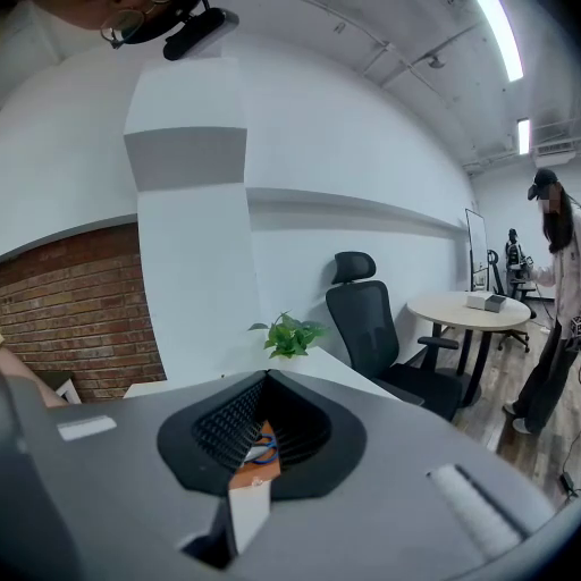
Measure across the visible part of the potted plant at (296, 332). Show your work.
Physical span ~ 19.5 cm
Edge pixels: (265, 345), (320, 323)
Apparent span = sqrt((320 - 265)**2 + (345 - 323)**2) = 59 px
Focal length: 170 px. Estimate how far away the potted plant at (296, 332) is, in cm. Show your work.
Distance = focal length * physical span / apparent span = 170 * 19.5 / 59 = 56.2 cm
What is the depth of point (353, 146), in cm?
79.8
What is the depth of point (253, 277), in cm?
63.9
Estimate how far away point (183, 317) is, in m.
0.567
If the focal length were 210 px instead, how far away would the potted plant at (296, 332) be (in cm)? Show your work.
Distance = focal length * physical span / apparent span = 210 * 19.5 / 59 = 69.4 cm
